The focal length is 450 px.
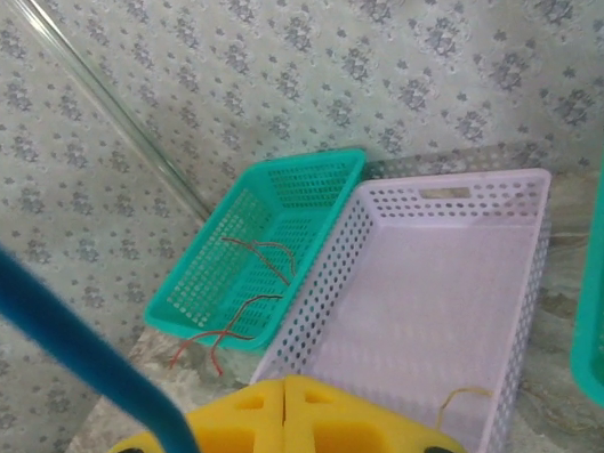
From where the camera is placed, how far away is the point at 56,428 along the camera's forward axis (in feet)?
2.42

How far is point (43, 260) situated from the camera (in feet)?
2.41

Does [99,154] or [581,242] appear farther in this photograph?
[99,154]

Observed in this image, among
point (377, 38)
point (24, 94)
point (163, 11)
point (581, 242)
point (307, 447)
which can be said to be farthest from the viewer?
point (24, 94)

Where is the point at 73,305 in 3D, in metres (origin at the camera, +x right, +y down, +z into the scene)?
(-0.408, 0.141, 0.771)

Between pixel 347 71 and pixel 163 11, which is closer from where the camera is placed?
pixel 347 71

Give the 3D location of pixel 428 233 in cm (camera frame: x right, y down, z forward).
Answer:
(17.7, 1.0, 63.5)

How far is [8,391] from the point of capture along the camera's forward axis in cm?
68.0

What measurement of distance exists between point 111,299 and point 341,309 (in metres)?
0.47

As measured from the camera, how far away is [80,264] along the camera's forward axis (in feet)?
2.58

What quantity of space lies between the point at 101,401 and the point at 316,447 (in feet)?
2.59

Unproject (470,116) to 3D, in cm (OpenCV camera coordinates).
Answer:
(22.0, -14.3, 59.2)

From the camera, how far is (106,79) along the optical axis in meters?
0.81

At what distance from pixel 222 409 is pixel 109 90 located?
34.31 inches

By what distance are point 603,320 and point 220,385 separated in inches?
18.49

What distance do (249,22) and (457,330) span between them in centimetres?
47.9

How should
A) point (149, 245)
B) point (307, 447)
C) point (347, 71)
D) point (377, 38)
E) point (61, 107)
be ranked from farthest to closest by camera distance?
1. point (149, 245)
2. point (61, 107)
3. point (347, 71)
4. point (377, 38)
5. point (307, 447)

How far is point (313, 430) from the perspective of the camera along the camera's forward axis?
7.0 cm

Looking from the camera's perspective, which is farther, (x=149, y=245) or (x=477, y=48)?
(x=149, y=245)

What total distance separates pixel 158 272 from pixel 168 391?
30.9cm

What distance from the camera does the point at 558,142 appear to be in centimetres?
57.2

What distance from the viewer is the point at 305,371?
562mm

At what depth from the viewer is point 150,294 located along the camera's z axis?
0.90 meters
